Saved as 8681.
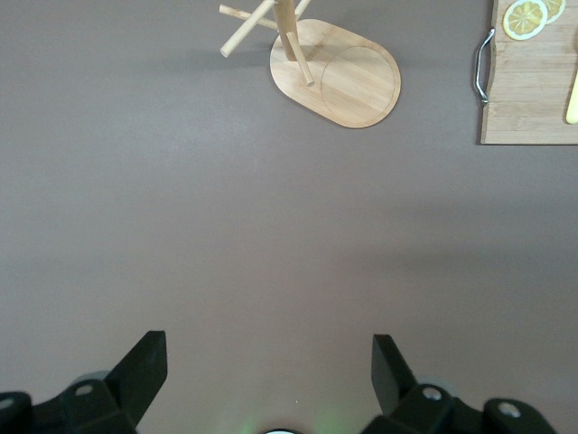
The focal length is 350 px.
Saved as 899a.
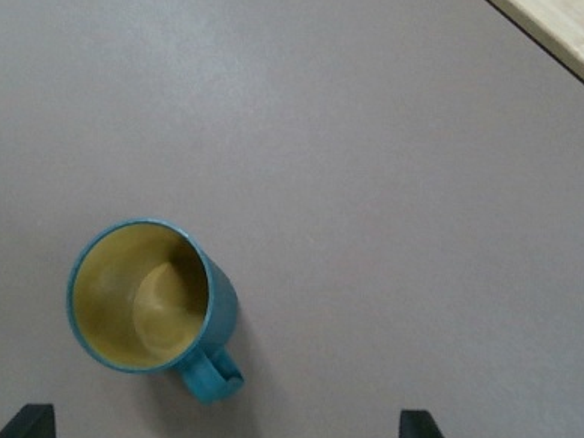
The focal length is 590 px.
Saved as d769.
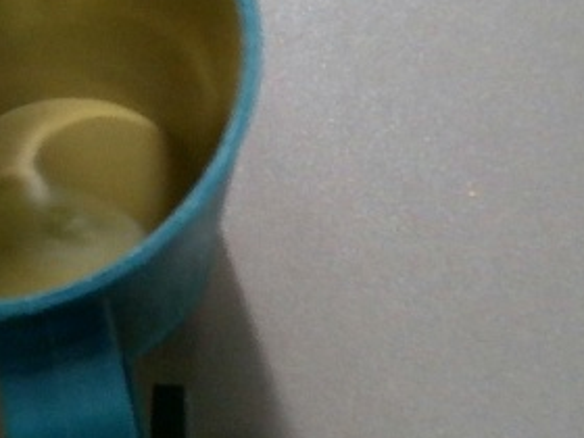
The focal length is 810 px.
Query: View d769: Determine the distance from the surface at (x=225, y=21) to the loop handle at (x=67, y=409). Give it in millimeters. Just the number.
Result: 65
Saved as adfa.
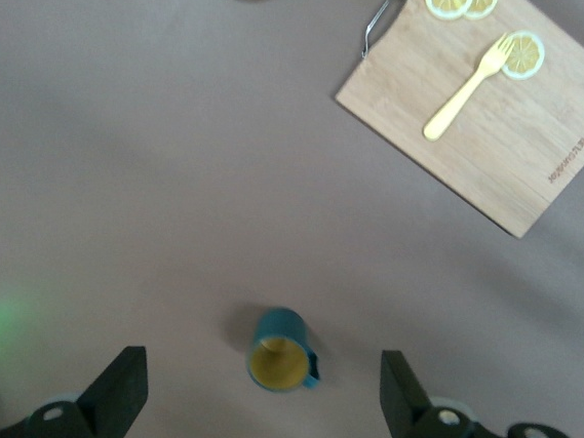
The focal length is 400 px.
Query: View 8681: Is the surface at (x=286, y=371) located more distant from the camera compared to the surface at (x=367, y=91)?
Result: yes
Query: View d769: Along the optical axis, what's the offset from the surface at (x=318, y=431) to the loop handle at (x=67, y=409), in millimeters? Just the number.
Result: -77
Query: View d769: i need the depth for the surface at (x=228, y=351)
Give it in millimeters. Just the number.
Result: 196
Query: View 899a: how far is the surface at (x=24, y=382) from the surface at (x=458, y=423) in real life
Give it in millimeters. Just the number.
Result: 290
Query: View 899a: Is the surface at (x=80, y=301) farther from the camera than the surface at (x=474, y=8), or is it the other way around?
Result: surface at (x=474, y=8)
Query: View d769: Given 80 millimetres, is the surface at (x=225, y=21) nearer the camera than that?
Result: no
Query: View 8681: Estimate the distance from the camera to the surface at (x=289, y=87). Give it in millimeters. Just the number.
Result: 572
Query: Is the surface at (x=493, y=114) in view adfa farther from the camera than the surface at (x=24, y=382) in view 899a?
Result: yes
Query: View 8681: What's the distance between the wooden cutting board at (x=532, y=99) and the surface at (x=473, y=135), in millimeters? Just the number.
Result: 97
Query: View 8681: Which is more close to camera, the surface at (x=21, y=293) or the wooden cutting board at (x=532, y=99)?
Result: wooden cutting board at (x=532, y=99)
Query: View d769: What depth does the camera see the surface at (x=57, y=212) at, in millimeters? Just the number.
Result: 188
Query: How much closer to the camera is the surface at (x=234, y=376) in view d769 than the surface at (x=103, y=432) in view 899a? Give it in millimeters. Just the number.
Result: 187
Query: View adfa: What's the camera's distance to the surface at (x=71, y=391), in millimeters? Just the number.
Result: 630
